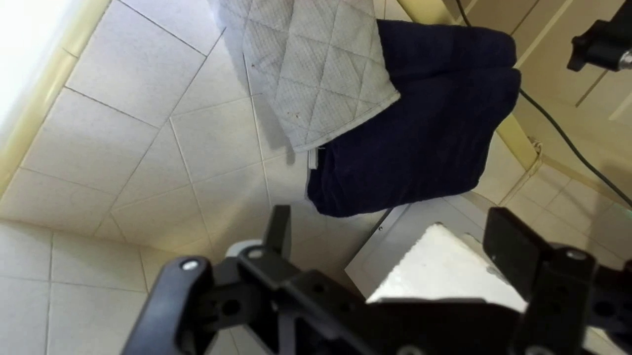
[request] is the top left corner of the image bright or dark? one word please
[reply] bright
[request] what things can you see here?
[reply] a folded navy cloth, a light quilted cloth, a white object, a dark cable, pale tiles and a black gripper.
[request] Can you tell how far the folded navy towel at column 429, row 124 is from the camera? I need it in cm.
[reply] 52.7 cm
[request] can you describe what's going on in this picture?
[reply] a black gripper reaches in from the bottom of the frame over a surface of pale tiles. a dark navy folded cloth lies there next to a light grey quilted one, with a white object close to the gripper. a thin dark cable runs down the right side.
